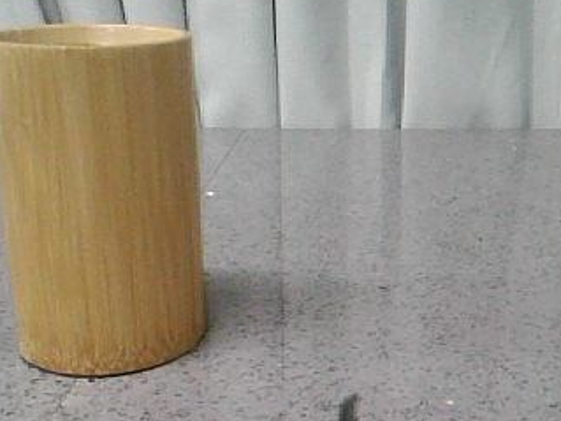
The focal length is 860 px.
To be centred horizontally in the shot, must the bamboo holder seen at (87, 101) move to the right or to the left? Right
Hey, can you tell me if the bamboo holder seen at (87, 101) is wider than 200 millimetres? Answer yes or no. No
